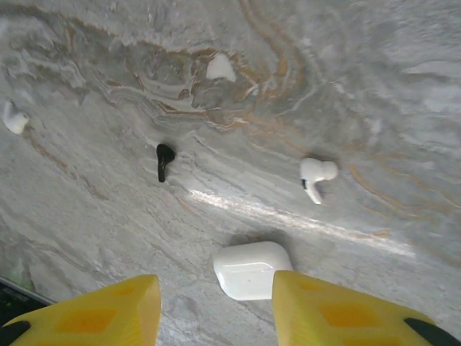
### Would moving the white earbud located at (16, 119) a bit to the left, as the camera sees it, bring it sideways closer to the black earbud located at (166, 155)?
No.

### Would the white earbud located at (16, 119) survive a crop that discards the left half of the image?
No.

